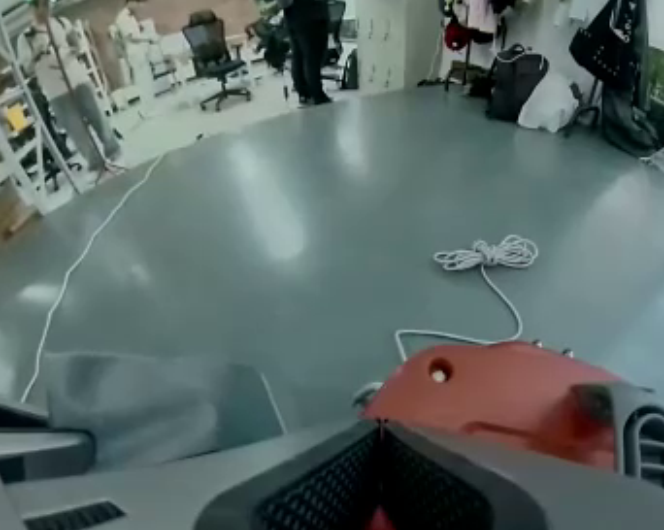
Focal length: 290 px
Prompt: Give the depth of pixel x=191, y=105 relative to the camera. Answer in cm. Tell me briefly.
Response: 378cm or so.

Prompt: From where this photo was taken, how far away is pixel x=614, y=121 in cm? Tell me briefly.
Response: About 117cm from the camera.

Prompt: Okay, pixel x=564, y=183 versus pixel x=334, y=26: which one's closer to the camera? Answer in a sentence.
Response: Pixel x=564, y=183 is nearer the lens.

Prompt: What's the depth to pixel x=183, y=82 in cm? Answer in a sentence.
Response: The depth is 436cm.

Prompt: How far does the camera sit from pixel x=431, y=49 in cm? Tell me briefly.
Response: 231cm.

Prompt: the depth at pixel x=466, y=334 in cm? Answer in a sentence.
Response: The camera is 58cm from pixel x=466, y=334.

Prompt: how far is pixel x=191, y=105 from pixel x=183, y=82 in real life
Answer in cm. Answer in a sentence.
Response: That's roughly 110cm.

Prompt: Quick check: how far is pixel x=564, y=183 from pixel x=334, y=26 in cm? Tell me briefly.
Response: Around 305cm, point to point.

